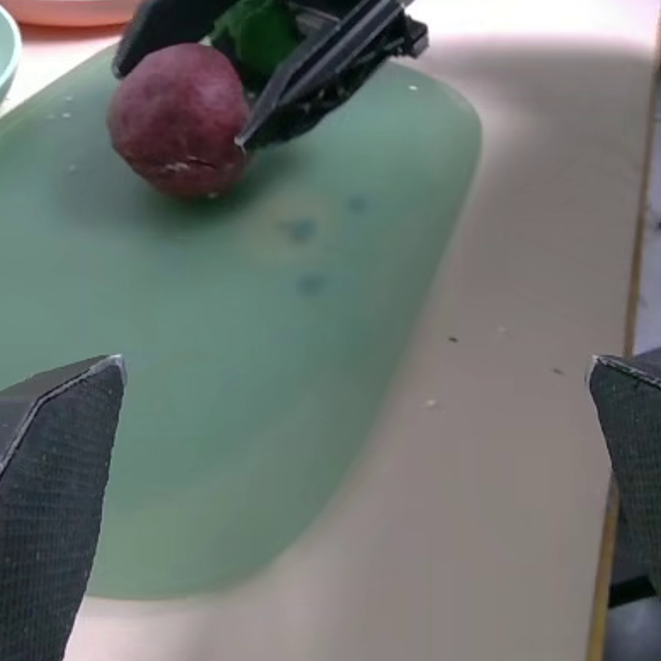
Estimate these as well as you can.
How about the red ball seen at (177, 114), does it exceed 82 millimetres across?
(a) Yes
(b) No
b
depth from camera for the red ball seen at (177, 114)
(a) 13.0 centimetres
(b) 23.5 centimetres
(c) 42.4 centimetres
b
